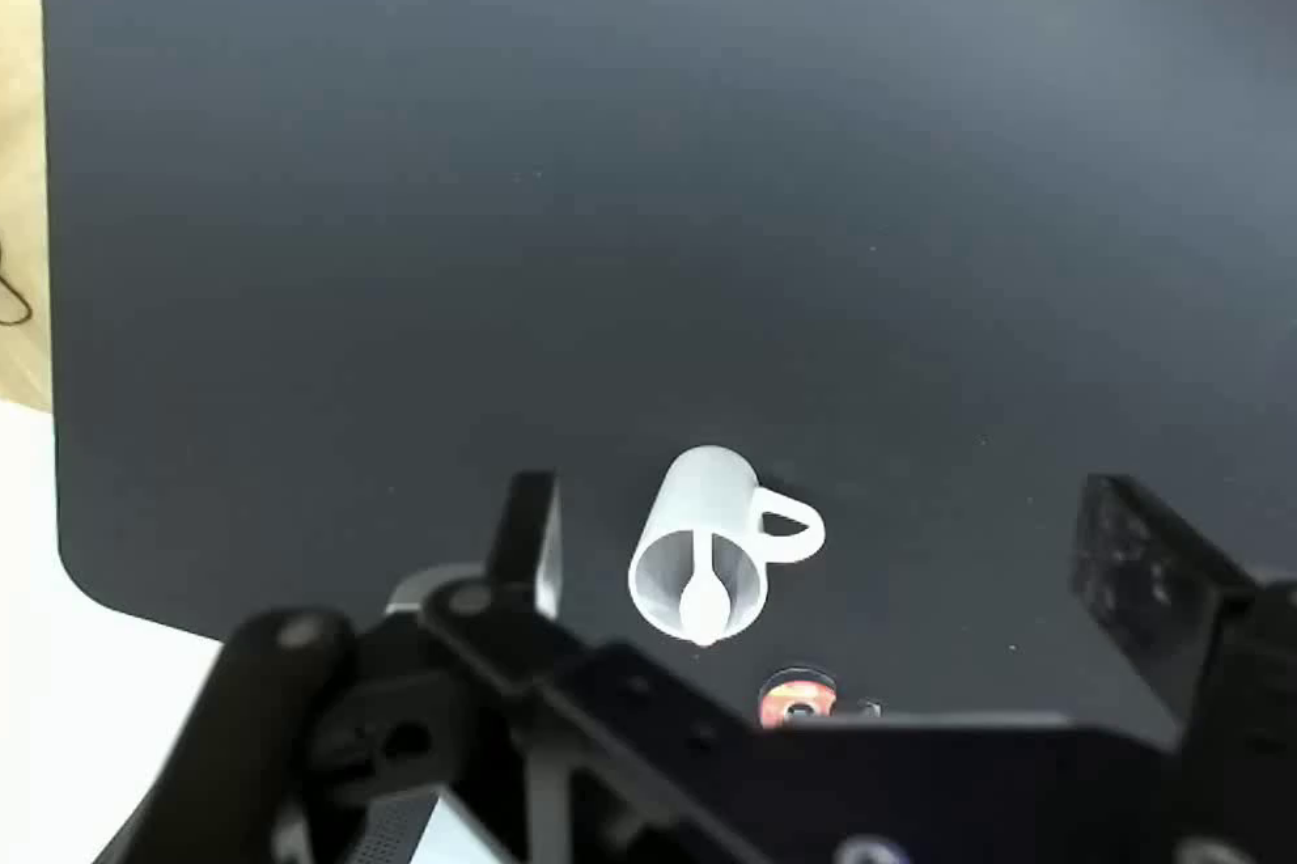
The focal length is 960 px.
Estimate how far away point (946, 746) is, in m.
0.094
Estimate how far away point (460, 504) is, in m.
0.752
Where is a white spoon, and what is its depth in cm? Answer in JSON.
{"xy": [704, 600], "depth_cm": 61.6}
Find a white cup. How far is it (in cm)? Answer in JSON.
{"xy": [710, 508], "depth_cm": 59.9}
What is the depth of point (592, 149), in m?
0.630
